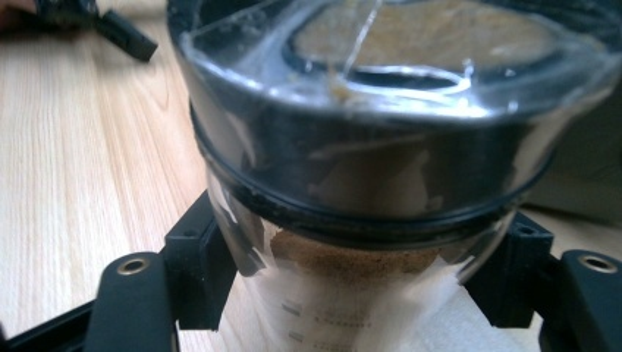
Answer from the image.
Distance of point x=145, y=62 relative to point x=66, y=238 in inches? -> 6.0
Can you tell how far point x=66, y=238 is from the camera in inches? -> 5.4
distance camera point x=145, y=62
In inches, please. -> 9.4
